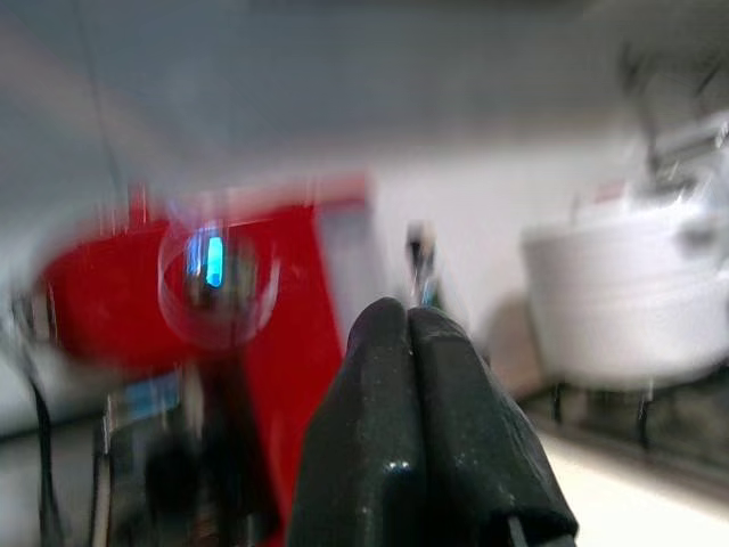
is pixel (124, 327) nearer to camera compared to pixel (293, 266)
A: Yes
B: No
A
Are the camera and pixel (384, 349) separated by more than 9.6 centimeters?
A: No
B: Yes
A
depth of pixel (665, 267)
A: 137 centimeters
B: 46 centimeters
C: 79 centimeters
B
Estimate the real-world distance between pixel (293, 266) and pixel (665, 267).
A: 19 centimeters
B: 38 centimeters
B
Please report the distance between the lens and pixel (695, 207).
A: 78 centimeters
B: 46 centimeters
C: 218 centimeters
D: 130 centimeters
B
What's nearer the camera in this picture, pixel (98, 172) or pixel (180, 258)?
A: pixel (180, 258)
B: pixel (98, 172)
A
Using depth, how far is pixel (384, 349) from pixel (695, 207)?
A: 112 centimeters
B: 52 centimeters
B
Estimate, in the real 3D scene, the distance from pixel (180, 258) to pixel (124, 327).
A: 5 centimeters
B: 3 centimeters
A
